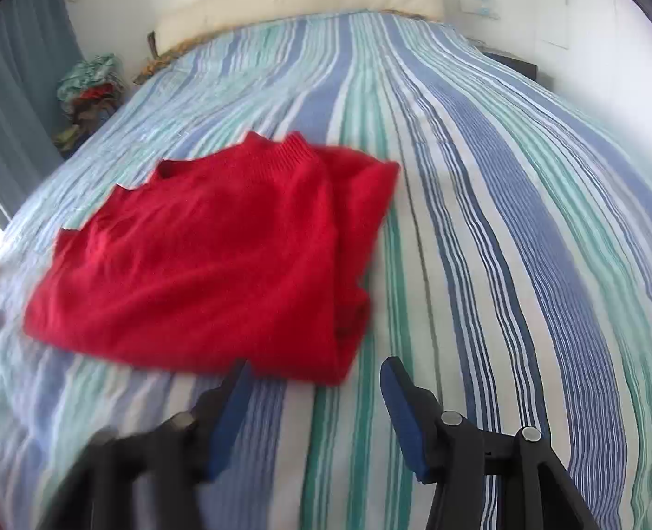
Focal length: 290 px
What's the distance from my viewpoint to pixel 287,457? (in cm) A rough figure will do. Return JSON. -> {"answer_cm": 10}
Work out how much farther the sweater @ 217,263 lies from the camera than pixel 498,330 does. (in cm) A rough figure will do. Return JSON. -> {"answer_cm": 5}
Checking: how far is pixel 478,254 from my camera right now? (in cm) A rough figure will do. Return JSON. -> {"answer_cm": 17}
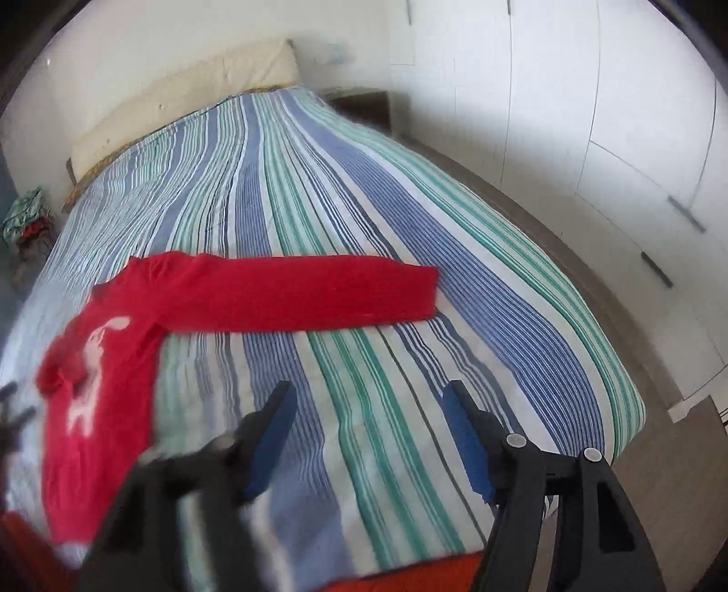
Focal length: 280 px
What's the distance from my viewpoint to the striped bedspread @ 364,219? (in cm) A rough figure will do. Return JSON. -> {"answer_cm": 35}
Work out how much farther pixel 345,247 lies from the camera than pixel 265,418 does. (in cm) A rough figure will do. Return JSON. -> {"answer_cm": 25}
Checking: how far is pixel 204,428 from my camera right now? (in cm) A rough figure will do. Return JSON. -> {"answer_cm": 21}
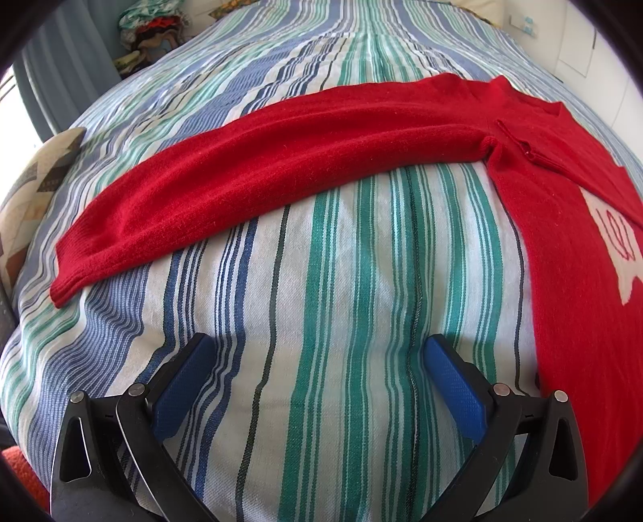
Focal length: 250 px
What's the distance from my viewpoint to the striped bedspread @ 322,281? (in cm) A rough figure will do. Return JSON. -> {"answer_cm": 10}
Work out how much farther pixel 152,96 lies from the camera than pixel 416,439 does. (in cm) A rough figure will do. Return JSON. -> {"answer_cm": 21}
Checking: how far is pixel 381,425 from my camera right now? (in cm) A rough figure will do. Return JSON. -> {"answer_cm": 7}
